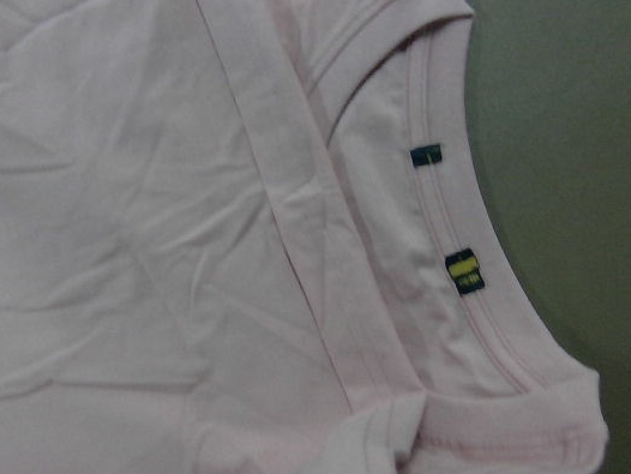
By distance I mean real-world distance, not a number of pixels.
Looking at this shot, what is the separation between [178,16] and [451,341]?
0.614 feet

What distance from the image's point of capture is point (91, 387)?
0.849 ft

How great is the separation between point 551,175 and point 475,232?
0.122ft

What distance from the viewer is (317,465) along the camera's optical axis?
8.21 inches

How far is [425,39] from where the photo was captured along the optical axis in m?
0.235

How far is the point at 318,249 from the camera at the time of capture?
0.242 m

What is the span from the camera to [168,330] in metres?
0.253

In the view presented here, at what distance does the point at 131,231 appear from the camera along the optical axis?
0.255m

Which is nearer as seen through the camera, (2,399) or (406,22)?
(406,22)

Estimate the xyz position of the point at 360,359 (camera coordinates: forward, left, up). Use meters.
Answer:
(0.241, -0.019, -0.053)

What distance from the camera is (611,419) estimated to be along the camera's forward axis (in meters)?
0.228

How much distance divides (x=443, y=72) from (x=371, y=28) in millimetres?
36

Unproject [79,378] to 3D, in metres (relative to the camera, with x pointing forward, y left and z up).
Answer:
(0.260, 0.112, -0.068)

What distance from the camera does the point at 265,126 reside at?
243 mm

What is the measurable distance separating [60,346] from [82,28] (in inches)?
5.95

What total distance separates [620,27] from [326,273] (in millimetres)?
154

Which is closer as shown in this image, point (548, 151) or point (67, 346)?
point (548, 151)

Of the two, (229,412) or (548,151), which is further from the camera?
(229,412)

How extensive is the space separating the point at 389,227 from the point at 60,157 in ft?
0.518

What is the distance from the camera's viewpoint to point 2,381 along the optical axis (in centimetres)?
26.5

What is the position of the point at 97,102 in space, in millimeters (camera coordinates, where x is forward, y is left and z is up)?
(256, 102, 63)
